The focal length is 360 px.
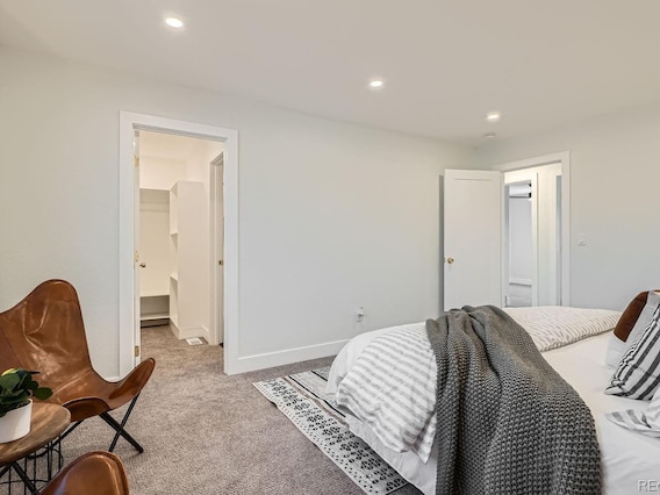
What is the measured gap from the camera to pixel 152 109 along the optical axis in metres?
2.98

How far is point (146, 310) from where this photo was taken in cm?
547

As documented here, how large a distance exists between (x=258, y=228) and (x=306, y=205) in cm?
56

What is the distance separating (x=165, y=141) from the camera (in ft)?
15.7

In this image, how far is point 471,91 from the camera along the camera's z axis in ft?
10.1

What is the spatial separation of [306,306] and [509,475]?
2701 mm

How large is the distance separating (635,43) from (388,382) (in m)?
2.68

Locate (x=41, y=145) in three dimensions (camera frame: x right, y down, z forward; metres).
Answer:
(-2.04, -0.72, 2.63)

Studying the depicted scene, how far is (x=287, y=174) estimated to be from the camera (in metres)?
3.55

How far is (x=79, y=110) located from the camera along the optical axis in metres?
2.74

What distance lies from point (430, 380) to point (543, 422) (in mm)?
438

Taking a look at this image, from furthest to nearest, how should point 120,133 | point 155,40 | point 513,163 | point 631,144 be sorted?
point 513,163 > point 631,144 > point 120,133 > point 155,40

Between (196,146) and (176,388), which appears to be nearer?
(176,388)

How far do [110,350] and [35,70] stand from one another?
2.08m

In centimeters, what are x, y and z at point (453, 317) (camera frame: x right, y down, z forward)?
(66, 37, 191)

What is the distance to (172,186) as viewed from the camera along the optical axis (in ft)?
17.8

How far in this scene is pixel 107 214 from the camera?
112 inches

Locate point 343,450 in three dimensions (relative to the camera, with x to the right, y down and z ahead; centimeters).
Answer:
(8, 112, 201)

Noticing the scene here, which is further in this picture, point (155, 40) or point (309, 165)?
point (309, 165)

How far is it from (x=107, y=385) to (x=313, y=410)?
4.15 ft

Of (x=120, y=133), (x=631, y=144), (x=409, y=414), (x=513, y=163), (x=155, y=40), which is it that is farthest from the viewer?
(x=513, y=163)

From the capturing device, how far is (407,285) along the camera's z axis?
435 cm

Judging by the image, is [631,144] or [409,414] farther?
[631,144]
